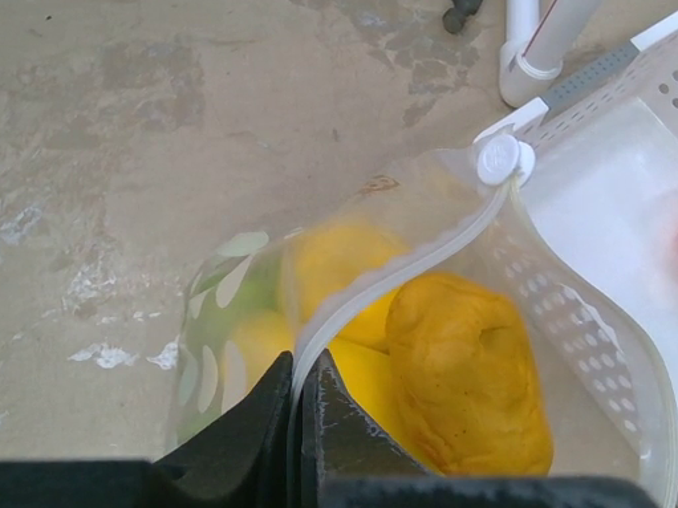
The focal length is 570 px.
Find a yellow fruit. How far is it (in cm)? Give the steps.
Position in the image: (466, 389)
Edges: (394, 393), (533, 363)
Size in the image = sqrt((533 - 394)**2 + (393 - 363)**2) = 142 px
Real size ~ 5.1 cm
Depth = focal length * real size / size in the image = 570 * 5.1 / 142 = 20.5 cm
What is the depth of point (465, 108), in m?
0.435
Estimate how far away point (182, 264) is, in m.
0.382
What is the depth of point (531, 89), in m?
0.403
